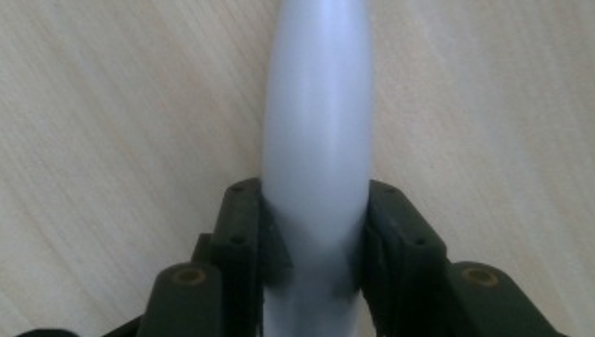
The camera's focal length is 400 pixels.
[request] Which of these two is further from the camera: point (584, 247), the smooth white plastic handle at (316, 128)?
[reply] point (584, 247)
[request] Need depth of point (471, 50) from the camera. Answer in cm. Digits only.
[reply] 11.2
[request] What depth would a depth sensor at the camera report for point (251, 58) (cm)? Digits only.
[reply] 10.7
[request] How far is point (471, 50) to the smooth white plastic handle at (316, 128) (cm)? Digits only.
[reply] 5.8
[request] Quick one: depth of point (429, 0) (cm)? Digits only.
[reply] 10.8
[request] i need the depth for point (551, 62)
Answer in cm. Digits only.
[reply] 11.5
